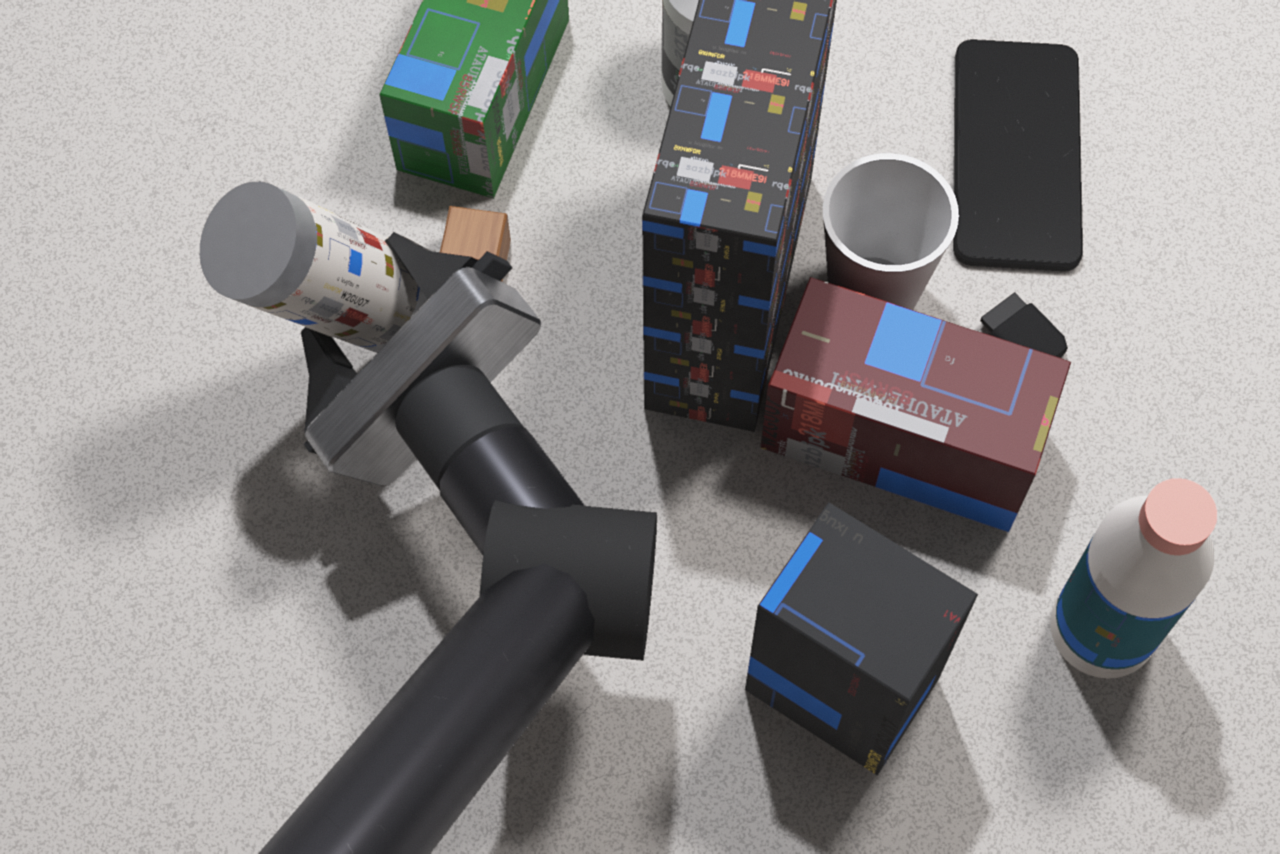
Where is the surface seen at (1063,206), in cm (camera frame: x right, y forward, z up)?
(22.8, 106.0, 11.8)

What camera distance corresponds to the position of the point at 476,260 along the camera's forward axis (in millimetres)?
908

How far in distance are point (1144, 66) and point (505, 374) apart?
40.1cm

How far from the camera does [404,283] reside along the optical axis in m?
0.940

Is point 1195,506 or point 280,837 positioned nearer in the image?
point 280,837

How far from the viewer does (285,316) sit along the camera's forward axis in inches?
35.58

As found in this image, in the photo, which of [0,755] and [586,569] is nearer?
[586,569]

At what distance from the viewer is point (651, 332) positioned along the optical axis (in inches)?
36.94

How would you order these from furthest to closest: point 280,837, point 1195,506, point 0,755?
point 0,755
point 1195,506
point 280,837

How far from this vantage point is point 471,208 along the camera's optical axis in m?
1.071

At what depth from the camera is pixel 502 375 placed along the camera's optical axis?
3.381ft

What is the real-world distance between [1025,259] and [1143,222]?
73mm

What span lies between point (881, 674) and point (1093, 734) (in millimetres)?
174

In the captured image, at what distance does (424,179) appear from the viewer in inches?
42.47

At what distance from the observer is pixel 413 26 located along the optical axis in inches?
40.48

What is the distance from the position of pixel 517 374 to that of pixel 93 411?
22.0 cm

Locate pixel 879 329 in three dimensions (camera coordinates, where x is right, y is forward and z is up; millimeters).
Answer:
(116, 955, 47)
